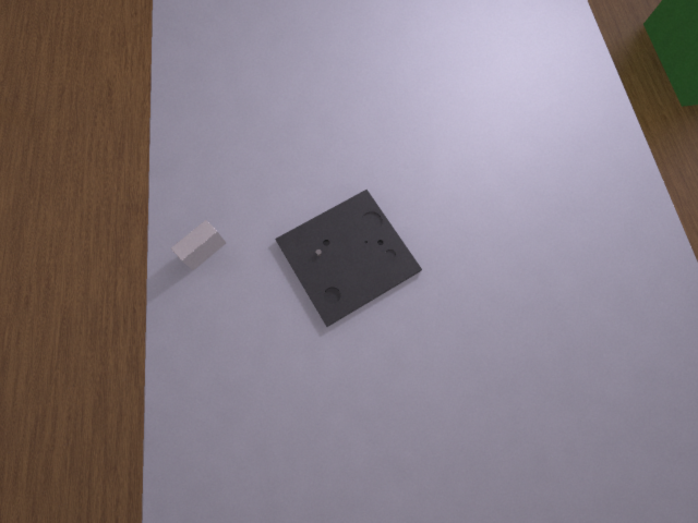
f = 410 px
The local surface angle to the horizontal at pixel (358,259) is 0 degrees.
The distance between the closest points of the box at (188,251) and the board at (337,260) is 8 centimeters.
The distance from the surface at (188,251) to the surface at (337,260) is 22 centimeters.
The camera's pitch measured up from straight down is 18 degrees.
